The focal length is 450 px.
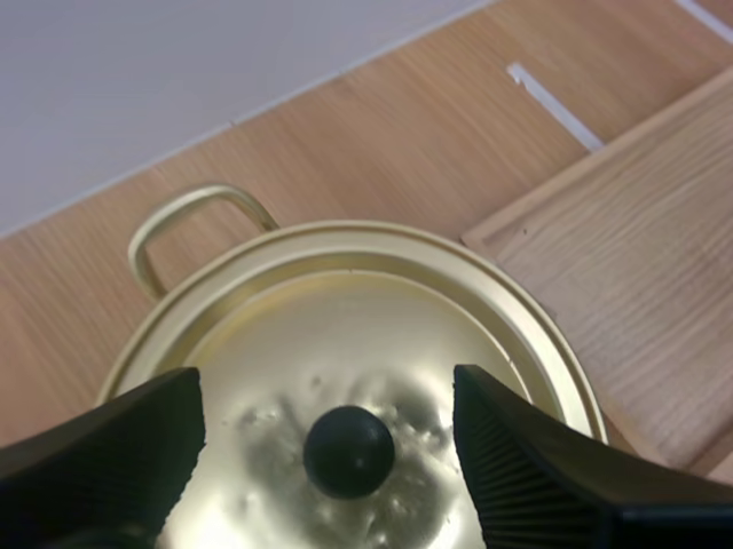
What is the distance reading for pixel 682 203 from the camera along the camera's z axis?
0.873 ft

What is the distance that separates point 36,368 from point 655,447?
308 millimetres

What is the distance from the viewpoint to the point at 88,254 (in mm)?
245

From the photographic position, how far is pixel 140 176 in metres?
0.266

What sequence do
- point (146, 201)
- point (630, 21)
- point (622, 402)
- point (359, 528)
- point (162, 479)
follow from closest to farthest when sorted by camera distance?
point (162, 479)
point (359, 528)
point (622, 402)
point (146, 201)
point (630, 21)

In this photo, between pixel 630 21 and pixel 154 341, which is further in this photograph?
pixel 630 21

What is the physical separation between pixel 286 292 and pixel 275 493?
7.0cm

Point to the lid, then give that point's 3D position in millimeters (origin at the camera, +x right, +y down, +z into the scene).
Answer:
[345,302], at (-11, 11, 170)

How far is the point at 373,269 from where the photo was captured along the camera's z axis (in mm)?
175

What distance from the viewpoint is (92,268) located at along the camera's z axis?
24.2 cm

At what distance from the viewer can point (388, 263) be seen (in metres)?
0.175

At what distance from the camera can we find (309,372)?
6.16 inches

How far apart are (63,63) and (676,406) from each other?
1.262 feet

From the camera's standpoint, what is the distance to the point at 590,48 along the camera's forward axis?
324 millimetres

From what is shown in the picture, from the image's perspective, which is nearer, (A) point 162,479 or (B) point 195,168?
(A) point 162,479

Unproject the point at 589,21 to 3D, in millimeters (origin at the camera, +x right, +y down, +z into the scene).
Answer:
(163, -193, 335)

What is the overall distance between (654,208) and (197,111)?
284 millimetres

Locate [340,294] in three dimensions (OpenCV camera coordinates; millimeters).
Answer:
(-13, 8, 171)
